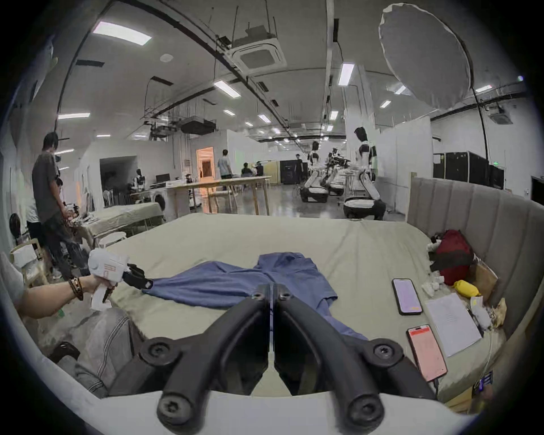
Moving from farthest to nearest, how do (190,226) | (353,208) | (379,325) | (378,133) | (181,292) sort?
(378,133) > (353,208) > (190,226) > (181,292) > (379,325)

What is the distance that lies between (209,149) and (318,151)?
575.4cm

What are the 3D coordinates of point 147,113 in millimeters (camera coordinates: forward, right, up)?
(4569, -5426, 4547)

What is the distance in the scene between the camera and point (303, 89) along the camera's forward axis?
5999 mm

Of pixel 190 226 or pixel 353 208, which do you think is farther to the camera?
pixel 353 208

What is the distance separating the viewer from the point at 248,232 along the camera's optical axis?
96.8cm

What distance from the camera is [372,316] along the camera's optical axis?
0.315m

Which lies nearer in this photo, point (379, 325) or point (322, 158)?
point (379, 325)

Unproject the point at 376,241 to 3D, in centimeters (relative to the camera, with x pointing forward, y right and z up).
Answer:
(72.0, 54.7, -12.4)

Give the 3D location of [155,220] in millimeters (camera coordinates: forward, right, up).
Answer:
(2030, -1761, -45)

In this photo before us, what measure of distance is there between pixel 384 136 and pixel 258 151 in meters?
6.678

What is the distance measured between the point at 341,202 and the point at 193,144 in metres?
7.663

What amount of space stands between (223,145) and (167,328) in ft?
25.223

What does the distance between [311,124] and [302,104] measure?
50.31 inches

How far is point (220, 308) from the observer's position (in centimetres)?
39.0

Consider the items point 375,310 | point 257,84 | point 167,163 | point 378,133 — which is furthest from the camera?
point 167,163

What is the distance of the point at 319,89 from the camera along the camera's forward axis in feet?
19.158

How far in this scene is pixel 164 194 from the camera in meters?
2.527

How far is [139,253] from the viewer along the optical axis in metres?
0.692

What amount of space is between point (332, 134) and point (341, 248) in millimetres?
8974

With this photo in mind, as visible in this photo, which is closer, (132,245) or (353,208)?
(132,245)

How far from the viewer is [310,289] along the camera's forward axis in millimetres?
449

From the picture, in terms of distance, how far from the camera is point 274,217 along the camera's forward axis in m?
1.264
